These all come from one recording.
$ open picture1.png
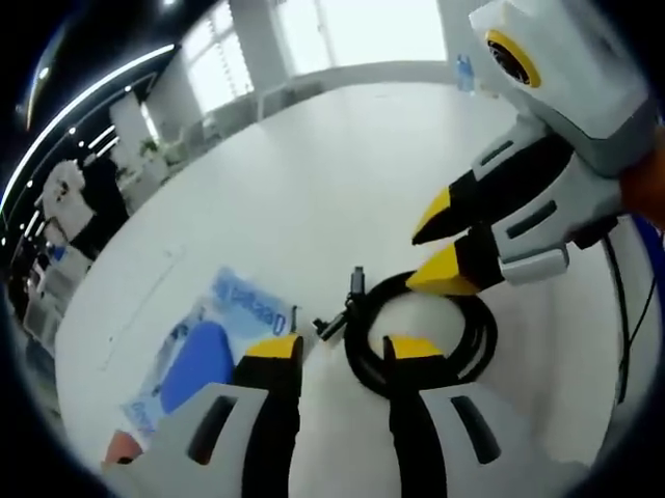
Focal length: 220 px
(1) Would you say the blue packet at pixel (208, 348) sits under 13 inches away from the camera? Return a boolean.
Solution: true
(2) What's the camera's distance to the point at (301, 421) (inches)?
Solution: about 4.4 inches
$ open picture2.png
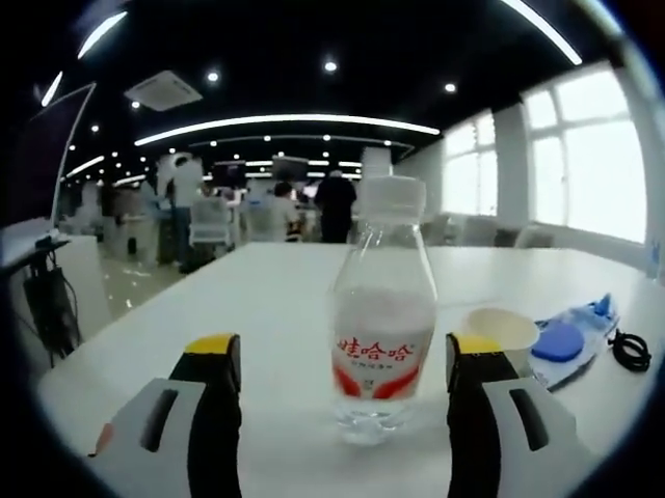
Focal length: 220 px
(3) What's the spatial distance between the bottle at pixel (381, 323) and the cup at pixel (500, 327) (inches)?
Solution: about 5.2 inches
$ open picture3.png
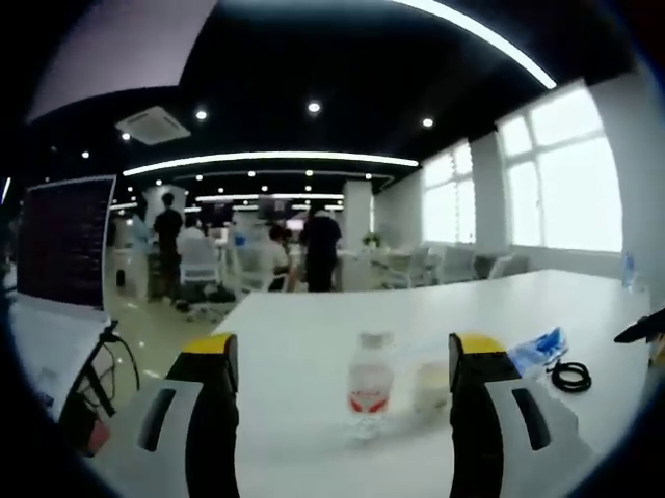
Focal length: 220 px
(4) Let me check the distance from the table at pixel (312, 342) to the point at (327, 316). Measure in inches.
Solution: about 8.0 inches
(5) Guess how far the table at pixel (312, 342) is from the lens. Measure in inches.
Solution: about 20.6 inches
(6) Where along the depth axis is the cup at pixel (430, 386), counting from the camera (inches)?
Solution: about 9.3 inches
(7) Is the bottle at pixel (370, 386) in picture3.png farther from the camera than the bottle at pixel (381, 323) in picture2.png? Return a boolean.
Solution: true
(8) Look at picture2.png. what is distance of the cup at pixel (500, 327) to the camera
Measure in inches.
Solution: about 5.5 inches
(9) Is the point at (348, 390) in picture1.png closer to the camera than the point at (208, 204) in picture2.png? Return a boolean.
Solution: true
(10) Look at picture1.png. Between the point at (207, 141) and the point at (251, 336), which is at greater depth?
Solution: the point at (207, 141)
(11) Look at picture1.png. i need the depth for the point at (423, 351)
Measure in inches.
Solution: about 3.3 inches
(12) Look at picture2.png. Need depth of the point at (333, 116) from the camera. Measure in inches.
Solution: about 136.1 inches
